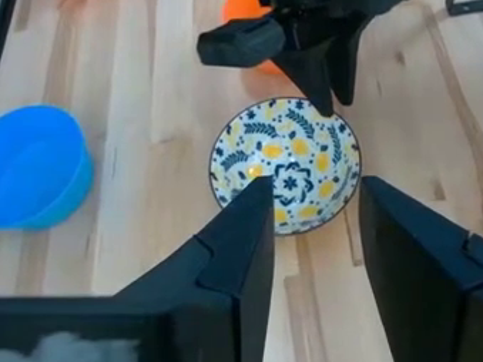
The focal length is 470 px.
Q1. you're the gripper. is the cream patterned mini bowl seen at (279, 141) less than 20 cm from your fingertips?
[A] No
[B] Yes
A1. A

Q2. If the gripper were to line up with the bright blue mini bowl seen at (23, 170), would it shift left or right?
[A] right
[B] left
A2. B

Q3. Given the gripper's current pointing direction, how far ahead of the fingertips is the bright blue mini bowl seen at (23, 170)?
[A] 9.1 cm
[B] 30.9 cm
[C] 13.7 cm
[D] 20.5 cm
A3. B

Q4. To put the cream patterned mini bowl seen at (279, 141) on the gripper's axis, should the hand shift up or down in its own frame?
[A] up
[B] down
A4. B

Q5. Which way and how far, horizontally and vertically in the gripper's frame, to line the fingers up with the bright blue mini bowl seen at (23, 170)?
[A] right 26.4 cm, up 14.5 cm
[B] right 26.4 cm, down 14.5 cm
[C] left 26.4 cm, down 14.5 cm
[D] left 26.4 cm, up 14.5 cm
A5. C

